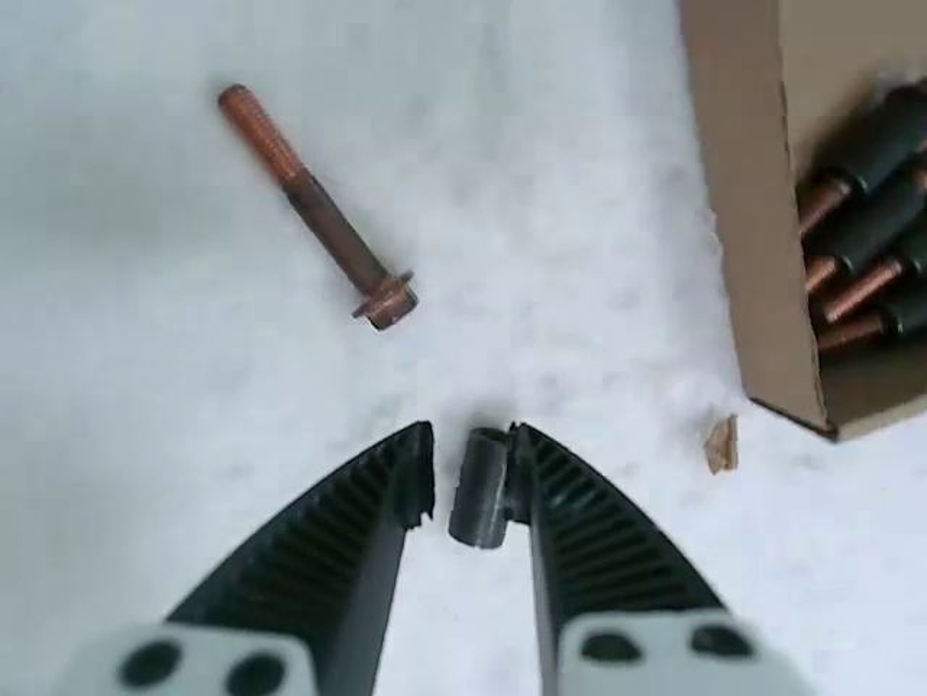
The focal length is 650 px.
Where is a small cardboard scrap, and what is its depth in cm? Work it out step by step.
Location: (720, 441)
Edges: (719, 421), (721, 472)
Apparent span = sqrt((721 - 719)^2 + (472 - 421)^2) = 51 px
Actual span: about 1.9 cm
Depth = focal length * actual span / apparent span = 650 * 1.9 / 51 = 24.2 cm
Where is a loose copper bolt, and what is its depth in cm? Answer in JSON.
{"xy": [315, 206], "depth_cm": 17.4}
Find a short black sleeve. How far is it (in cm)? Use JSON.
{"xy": [483, 489], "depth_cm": 19.7}
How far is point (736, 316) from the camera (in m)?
0.218
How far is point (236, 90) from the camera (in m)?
0.168
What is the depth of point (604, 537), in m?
0.099
